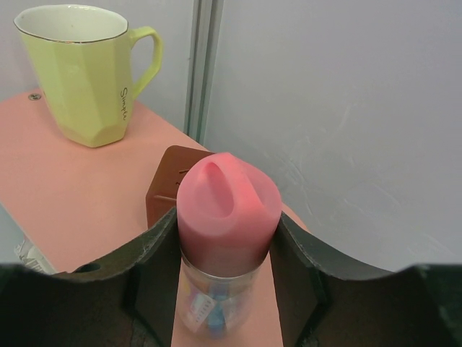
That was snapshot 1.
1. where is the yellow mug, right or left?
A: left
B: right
A
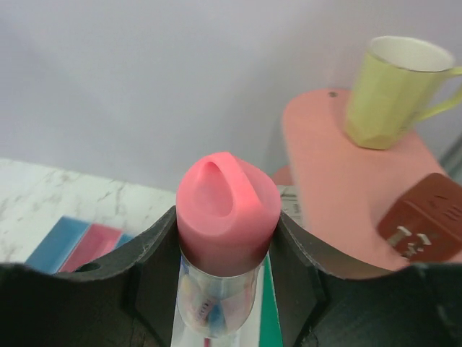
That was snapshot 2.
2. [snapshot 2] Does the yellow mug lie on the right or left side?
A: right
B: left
A
